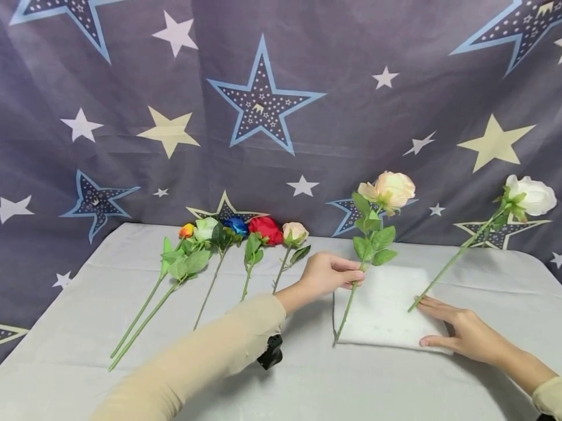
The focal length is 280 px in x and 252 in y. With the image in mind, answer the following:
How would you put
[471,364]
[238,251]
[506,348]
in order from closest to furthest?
[506,348], [471,364], [238,251]

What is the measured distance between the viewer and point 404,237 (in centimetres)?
66.8

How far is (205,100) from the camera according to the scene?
50.3 centimetres

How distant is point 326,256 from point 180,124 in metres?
0.38

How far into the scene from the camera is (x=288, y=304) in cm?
39.5

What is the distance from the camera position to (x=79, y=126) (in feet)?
1.68

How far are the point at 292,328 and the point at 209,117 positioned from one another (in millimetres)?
446

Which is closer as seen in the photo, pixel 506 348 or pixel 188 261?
pixel 506 348

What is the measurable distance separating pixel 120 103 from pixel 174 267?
13.63 inches

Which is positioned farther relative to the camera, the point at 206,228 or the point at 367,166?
the point at 206,228

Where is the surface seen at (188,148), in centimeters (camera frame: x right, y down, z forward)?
(-18.8, -14.0, 57.7)

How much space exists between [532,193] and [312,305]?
437mm

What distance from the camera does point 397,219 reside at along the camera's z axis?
65.0cm

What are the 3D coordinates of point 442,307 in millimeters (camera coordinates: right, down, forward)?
(278, 185, 479)

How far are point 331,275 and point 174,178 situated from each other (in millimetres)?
418

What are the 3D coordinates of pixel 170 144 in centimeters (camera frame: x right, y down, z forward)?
(-21.8, -14.4, 56.3)

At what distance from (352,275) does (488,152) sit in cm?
36.1

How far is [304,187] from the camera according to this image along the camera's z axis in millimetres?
579

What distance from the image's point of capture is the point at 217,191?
62.3 centimetres

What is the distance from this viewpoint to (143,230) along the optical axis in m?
0.70

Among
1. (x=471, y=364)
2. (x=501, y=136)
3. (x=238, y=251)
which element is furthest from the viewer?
(x=238, y=251)

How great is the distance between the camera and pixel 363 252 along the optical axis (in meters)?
0.48

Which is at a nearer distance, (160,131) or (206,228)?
(160,131)
